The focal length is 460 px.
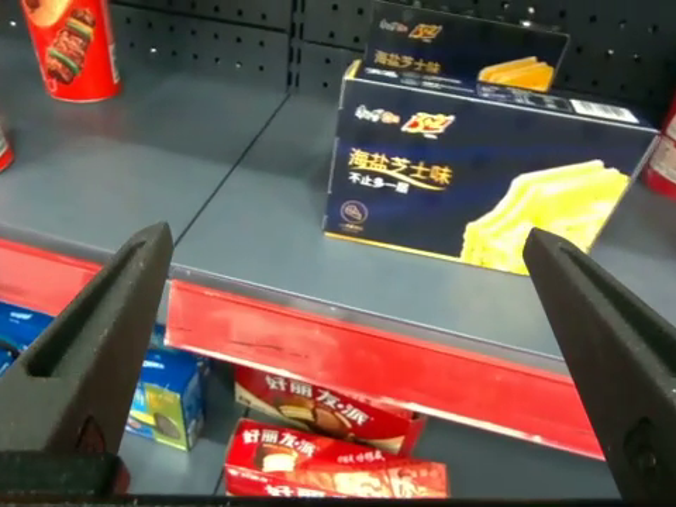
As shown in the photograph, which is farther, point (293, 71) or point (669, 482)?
point (293, 71)

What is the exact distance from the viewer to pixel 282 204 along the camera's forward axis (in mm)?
336

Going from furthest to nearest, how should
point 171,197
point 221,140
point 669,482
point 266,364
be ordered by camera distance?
point 221,140
point 171,197
point 266,364
point 669,482

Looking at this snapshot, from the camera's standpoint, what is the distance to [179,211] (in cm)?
31.3

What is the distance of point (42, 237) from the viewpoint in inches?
10.96

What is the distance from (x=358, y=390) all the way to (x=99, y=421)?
20.2 cm

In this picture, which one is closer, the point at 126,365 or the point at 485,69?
the point at 126,365

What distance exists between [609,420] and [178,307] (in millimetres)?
230

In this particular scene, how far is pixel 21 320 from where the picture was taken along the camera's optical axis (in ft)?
1.844

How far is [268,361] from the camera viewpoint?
0.876 feet

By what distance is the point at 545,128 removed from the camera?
25.8cm

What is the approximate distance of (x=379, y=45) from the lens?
0.421 meters

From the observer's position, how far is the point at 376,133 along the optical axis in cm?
27.2

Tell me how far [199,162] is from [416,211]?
0.179 m

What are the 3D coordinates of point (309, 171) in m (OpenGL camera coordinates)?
(-0.024, 0.067, -0.376)

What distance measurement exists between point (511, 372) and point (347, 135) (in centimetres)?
16.2

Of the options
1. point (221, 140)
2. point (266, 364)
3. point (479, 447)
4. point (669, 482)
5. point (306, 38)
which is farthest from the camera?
point (479, 447)

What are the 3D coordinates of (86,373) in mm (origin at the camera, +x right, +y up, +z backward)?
(-40, -19, -71)

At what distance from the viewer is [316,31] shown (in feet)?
1.491

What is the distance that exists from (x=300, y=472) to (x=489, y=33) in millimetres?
473

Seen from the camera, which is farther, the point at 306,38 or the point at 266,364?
the point at 306,38

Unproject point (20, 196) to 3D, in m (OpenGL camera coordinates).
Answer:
(-0.216, 0.039, -0.302)

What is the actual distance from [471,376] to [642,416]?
0.181 meters
